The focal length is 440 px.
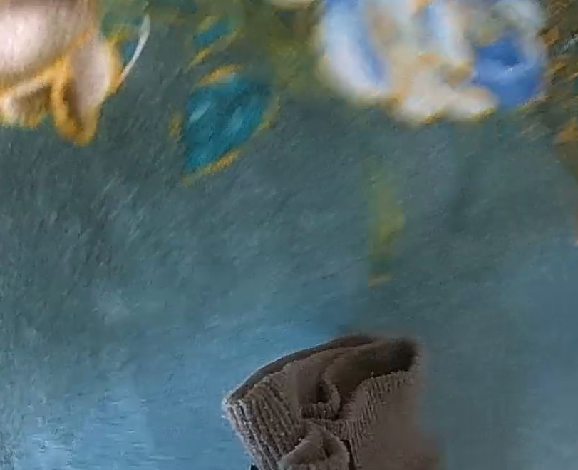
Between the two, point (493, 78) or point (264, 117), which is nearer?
point (264, 117)

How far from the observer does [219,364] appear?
156 millimetres

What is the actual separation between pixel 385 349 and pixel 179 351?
0.241 ft

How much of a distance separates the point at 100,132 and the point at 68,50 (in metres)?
0.042

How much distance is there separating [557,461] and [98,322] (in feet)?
0.897

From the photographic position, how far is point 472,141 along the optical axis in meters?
0.206

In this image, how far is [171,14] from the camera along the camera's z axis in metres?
0.165

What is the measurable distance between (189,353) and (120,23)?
138 millimetres

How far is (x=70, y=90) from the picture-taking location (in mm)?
149

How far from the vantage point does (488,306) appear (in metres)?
0.198

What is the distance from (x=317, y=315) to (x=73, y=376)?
0.096 metres

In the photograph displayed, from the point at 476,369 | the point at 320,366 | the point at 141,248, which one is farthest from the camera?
the point at 476,369

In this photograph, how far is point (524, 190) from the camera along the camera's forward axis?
215mm

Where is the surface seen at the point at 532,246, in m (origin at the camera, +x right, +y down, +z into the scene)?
(0.132, 0.001, 0.213)

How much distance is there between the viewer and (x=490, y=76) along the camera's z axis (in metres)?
0.216

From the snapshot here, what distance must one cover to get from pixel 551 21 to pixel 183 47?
0.255 meters

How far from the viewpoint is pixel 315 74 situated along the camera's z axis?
0.596 ft

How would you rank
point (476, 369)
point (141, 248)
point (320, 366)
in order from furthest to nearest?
point (476, 369) > point (141, 248) > point (320, 366)

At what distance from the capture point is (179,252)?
0.156 metres

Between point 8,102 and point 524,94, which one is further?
point 524,94

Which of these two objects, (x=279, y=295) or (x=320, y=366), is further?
(x=279, y=295)

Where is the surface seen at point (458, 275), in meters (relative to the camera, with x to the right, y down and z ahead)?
(0.079, 0.017, 0.194)

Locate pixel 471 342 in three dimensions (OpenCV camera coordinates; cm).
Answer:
(8.8, 4.9, 19.3)
